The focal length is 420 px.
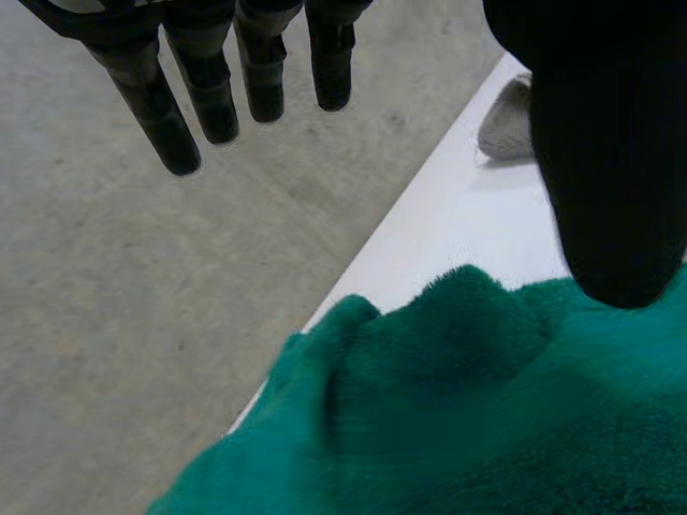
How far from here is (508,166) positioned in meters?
0.370

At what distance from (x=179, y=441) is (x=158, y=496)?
56 millimetres

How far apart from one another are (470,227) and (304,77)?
1.133ft

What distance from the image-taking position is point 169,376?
45.2 centimetres

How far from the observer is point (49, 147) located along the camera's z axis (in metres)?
0.428

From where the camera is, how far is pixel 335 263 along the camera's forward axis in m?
0.551

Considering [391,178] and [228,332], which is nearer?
[228,332]

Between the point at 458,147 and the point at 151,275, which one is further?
the point at 458,147

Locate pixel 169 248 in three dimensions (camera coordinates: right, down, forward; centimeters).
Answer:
(-19.5, -1.4, 46.7)

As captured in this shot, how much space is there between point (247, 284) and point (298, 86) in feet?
0.892

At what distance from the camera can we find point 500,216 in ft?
1.039

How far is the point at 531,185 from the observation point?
31.3cm

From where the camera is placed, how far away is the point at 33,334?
0.405m

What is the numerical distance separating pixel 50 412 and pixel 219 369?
0.161 m

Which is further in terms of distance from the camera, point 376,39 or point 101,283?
point 376,39

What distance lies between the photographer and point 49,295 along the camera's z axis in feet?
1.359

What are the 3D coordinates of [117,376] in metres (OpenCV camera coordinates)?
(-0.234, 0.119, 0.431)

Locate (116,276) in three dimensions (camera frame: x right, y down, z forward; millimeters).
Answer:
(-240, 16, 441)

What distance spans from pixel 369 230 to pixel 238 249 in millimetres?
180

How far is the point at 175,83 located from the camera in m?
0.488

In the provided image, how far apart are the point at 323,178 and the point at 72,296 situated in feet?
1.040
